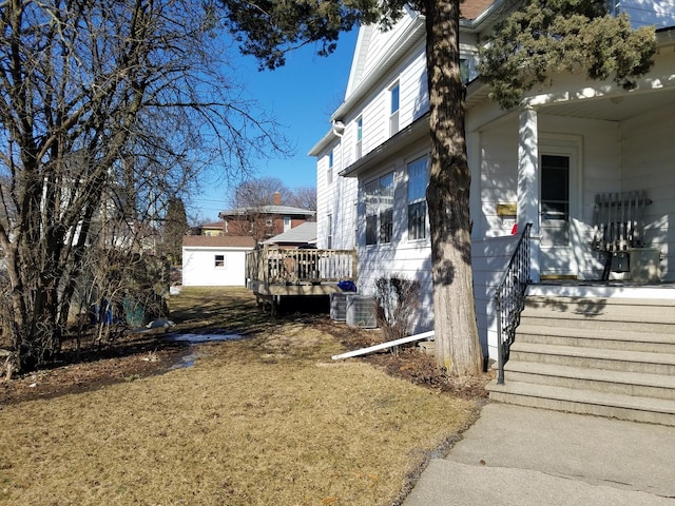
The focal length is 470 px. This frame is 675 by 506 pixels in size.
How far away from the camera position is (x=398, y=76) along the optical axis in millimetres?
12281

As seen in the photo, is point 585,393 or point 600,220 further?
point 600,220

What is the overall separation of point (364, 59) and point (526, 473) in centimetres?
1485

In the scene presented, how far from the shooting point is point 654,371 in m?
4.84

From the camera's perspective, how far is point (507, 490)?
10.4 ft

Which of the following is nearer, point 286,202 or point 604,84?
point 604,84

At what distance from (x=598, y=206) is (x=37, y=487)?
8466 millimetres

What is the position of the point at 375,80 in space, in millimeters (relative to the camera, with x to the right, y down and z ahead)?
(1100, -4928, 13531)

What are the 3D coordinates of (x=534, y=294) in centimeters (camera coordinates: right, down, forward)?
(261, 55, 629)

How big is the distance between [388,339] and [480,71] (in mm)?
4438

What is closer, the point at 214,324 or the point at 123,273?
the point at 123,273

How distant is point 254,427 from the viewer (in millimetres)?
4504

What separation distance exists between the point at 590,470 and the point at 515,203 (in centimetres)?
514

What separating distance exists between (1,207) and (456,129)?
6.25m

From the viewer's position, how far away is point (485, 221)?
25.5 feet

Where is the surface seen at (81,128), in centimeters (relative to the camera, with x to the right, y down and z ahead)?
(-368, -180, 682)

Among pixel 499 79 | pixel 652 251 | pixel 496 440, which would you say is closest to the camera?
pixel 496 440

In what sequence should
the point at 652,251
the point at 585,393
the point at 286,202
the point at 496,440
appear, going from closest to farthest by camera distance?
1. the point at 496,440
2. the point at 585,393
3. the point at 652,251
4. the point at 286,202

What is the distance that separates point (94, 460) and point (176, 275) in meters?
31.7

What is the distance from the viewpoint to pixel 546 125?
25.7 feet

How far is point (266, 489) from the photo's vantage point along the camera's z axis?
10.8 ft

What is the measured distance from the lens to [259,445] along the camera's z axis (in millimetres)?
4059

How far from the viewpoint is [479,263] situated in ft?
24.4
